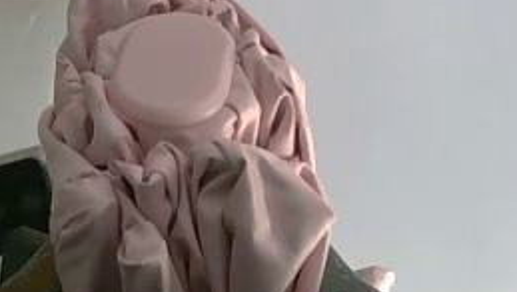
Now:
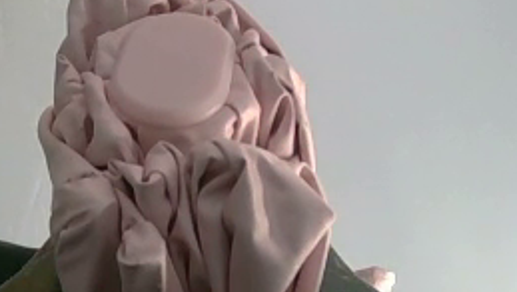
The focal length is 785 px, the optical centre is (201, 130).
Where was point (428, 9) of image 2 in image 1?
out of view
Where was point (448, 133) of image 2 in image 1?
out of view
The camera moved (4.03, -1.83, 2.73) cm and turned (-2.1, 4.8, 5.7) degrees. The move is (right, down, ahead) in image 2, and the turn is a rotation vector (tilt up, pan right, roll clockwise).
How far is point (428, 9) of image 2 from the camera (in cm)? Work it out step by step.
Same point in image 1: out of view, so can't triangulate
Depth by eye ~ 96.0 cm
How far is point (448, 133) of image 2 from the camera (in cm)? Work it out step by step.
Same point in image 1: out of view, so can't triangulate
Depth by eye ~ 95.2 cm
